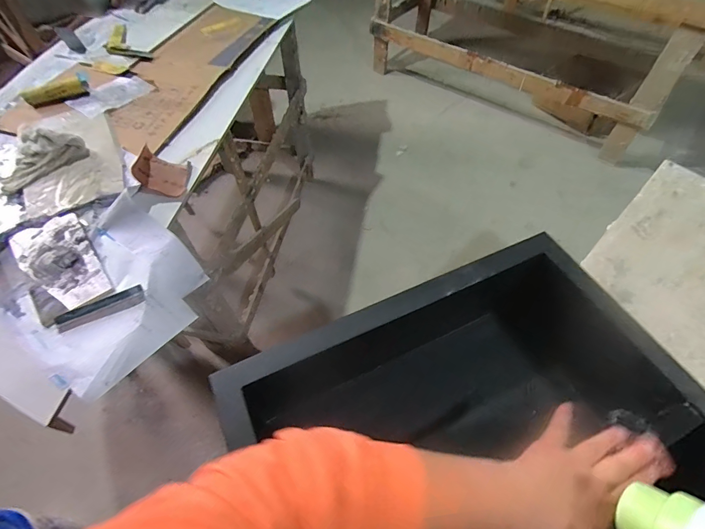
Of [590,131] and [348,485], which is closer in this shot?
[348,485]

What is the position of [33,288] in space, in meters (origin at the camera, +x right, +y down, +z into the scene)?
(-0.556, 0.041, 0.642)

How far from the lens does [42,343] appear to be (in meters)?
0.598

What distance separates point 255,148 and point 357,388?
163.2 cm

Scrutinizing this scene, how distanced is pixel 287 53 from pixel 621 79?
1.953 m

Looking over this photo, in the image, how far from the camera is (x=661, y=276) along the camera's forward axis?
2.342 feet

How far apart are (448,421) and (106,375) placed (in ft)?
1.738

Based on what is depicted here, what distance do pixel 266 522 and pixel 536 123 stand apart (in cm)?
251.1

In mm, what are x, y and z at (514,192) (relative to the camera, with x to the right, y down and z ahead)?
(824, -367, 1880)

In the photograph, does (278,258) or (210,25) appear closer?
(210,25)

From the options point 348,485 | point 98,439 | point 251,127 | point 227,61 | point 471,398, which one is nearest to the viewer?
point 348,485

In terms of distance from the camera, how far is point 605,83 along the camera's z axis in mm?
2203

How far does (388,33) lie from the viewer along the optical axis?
227.8cm

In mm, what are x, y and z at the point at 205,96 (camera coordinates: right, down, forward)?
(-393, -450, 987)

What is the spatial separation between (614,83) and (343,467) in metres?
2.723

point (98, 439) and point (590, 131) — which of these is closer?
point (98, 439)

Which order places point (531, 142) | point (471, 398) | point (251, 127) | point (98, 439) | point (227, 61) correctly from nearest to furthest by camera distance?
point (471, 398)
point (227, 61)
point (98, 439)
point (251, 127)
point (531, 142)

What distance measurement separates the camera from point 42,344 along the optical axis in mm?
597

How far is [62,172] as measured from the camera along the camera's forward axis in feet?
2.640

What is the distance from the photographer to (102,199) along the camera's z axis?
0.753 m

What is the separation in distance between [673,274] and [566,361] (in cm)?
36.6

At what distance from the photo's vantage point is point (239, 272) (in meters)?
1.556

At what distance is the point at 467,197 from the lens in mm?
1828
